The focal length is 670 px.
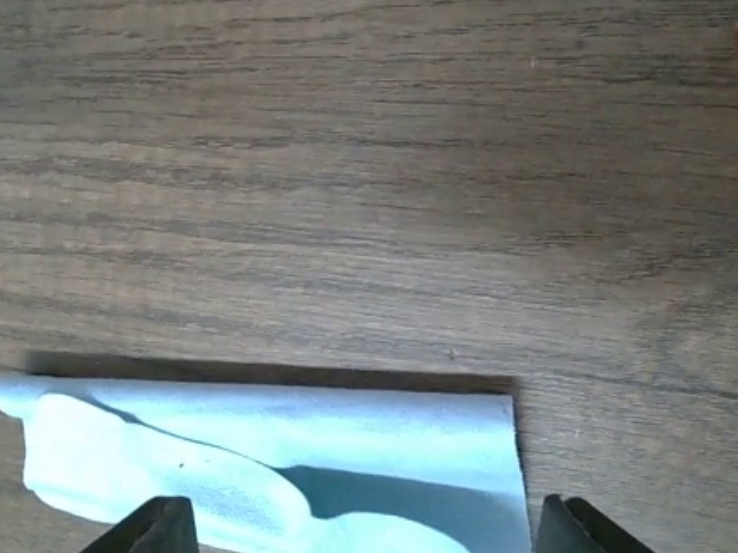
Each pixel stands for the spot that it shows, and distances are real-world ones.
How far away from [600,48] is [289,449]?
115 millimetres

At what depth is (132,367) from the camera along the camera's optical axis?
183mm

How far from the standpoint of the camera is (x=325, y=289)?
0.535 ft

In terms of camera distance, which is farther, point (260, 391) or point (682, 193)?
point (260, 391)

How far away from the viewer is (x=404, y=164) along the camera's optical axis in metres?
0.152

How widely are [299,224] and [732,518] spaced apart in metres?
0.119

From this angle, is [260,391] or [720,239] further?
[260,391]

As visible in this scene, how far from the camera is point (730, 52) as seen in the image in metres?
0.131

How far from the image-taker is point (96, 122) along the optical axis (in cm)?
17.0

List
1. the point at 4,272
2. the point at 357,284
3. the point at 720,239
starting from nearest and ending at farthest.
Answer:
1. the point at 720,239
2. the point at 357,284
3. the point at 4,272

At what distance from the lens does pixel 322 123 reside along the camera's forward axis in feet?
0.508

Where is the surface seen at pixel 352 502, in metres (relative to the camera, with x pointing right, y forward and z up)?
(-0.004, 0.158, -0.054)

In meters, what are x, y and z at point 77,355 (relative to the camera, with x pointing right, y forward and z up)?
(-0.083, 0.187, -0.023)

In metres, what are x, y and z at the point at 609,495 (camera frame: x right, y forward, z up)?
(0.056, 0.154, -0.051)

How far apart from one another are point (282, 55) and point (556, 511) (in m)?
0.114

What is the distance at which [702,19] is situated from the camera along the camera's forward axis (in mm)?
131

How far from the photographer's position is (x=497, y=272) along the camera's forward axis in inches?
5.95

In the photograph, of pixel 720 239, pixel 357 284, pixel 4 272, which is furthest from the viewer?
pixel 4 272

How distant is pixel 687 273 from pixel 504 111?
5.1 cm

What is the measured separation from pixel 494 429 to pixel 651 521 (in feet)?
0.145

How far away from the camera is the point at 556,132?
5.59 inches

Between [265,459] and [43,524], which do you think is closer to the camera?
[265,459]

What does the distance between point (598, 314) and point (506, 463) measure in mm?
39
